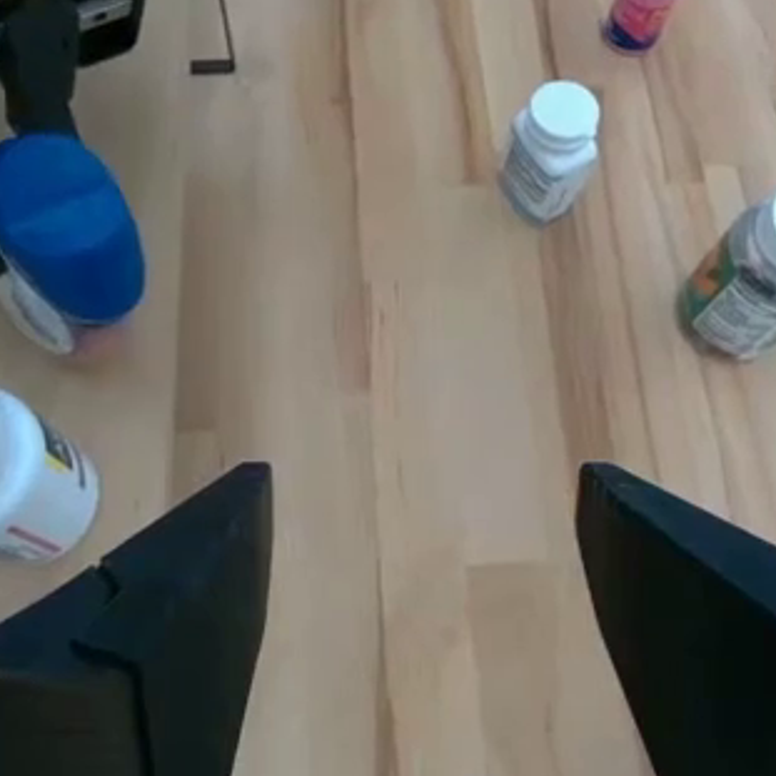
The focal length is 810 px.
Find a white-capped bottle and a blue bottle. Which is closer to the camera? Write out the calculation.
White-capped bottle: pixel (550, 163), depth ≈ 47.0 cm
Blue bottle: pixel (46, 190), depth ≈ 24.8 cm
Depths: 24.8 < 47.0
Closer to the camera: blue bottle
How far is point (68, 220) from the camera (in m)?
0.248
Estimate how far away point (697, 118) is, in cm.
55.8
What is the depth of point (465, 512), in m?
0.457
